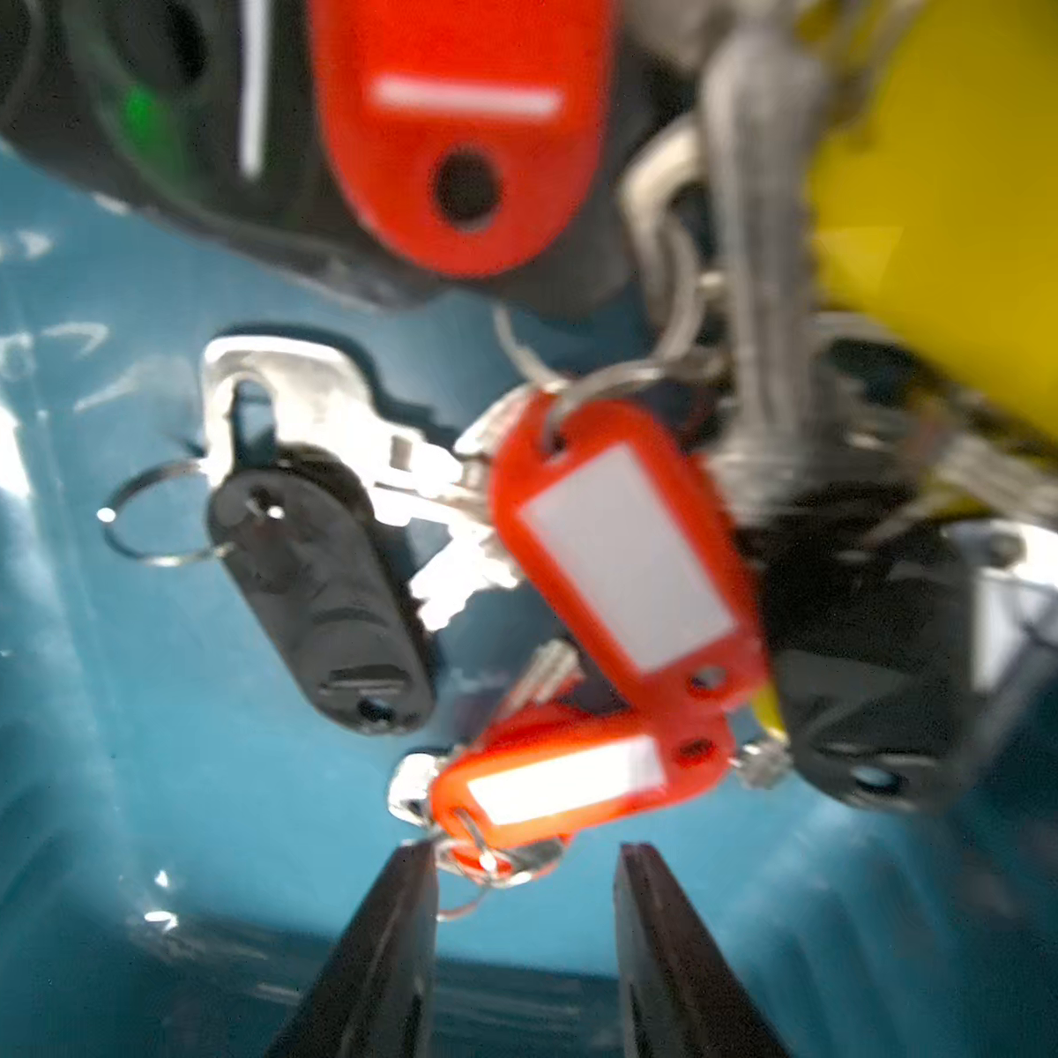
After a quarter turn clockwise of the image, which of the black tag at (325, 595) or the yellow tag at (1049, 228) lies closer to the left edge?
the black tag
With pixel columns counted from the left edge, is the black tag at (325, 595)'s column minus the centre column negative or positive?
negative
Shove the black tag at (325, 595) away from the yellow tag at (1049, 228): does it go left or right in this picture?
left
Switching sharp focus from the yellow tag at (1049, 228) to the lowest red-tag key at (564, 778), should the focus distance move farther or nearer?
farther
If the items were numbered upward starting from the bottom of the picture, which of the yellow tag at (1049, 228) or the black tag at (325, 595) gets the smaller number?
the black tag
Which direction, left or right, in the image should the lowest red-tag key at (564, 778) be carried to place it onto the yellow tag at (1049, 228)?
right
